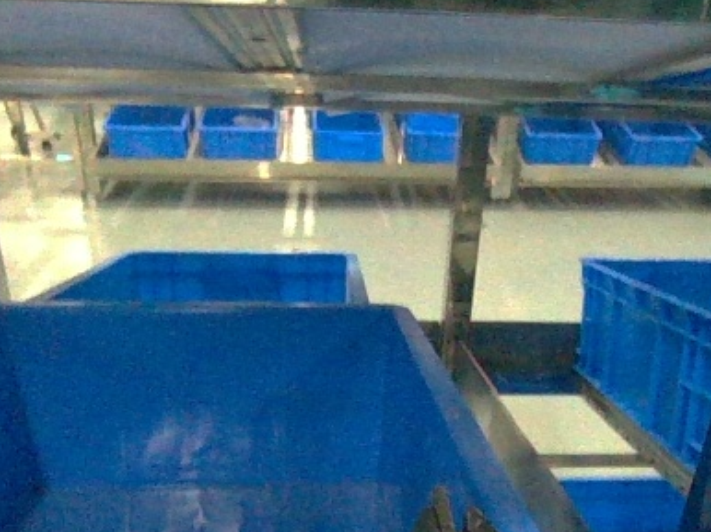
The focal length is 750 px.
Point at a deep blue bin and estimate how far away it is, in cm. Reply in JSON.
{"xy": [299, 278], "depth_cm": 107.8}
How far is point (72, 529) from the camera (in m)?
0.607
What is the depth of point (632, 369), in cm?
92.8
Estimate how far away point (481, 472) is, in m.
0.358
